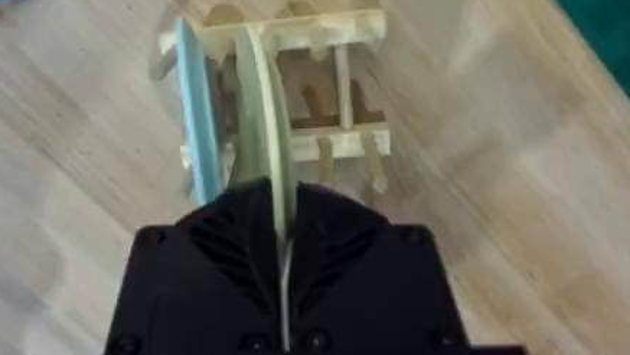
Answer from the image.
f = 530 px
Which of the two, the surface at (599, 297) or the dish rack located at (338, 91), is further from the camera? -> the surface at (599, 297)
Estimate the distance from the camera to the surface at (78, 192). -> 0.342 meters
Let me know the depth of the surface at (583, 71). -> 0.315 meters
What's the length of the vector from the surface at (18, 84) to the dish rack located at (338, 91)? -> 0.195 meters
